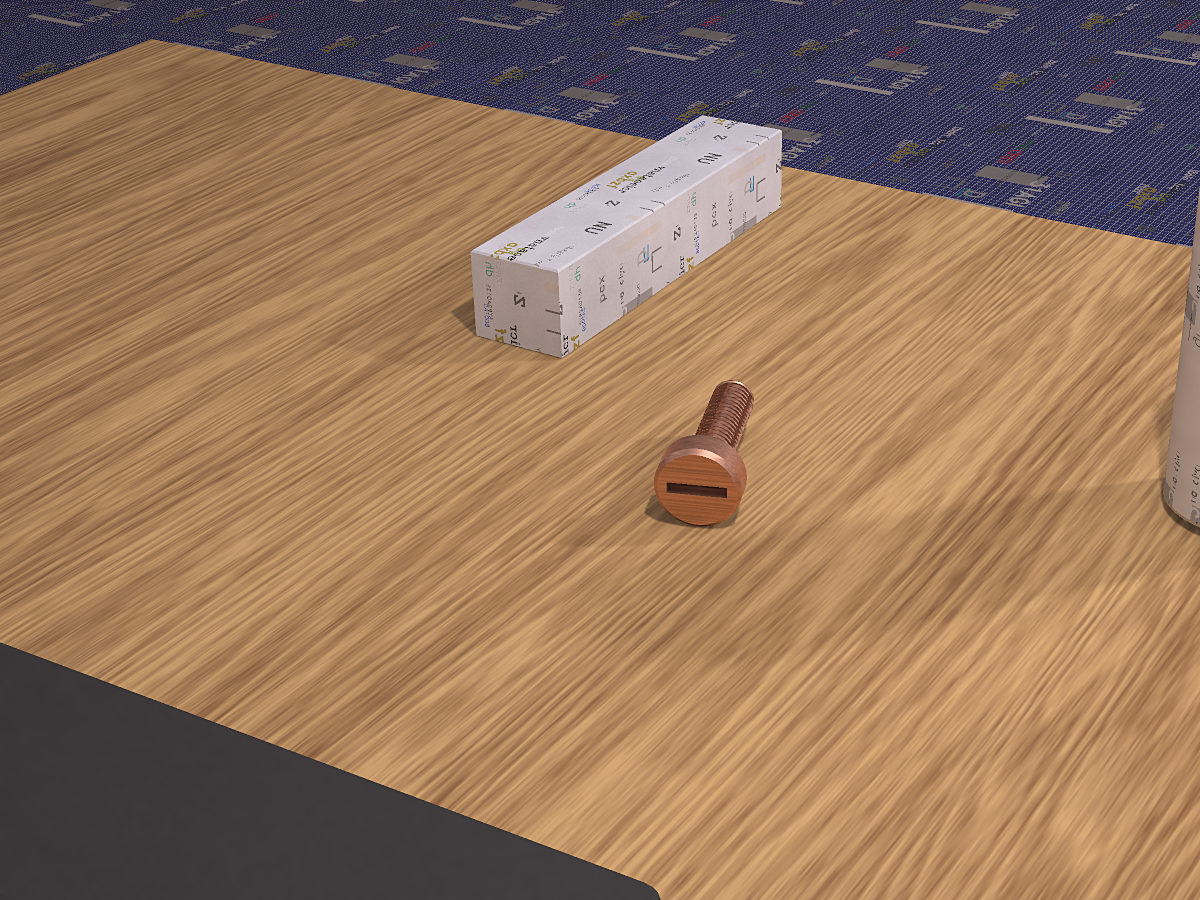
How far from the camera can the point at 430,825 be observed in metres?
0.527

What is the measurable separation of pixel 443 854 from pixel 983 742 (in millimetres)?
161

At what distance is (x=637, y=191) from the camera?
2.778ft

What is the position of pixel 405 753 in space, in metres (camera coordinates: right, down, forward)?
(-0.056, 0.088, 0.574)

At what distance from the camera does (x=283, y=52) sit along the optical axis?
3.407 meters

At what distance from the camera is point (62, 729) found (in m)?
0.570

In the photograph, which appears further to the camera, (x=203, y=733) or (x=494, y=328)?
(x=494, y=328)

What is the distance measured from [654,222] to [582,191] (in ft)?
0.126

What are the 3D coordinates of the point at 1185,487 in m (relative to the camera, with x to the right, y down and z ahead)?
(0.195, 0.012, 0.661)

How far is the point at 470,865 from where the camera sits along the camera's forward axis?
1.682 ft

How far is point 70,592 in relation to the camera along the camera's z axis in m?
0.656

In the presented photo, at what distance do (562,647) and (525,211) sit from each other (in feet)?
1.182

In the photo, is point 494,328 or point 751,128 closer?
point 494,328

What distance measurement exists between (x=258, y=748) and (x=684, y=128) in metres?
0.444

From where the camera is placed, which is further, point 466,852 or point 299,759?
point 299,759

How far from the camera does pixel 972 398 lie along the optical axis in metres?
0.755

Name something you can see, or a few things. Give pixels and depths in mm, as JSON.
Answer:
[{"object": "bolt", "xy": [707, 462], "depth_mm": 664}]

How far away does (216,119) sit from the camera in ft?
3.482
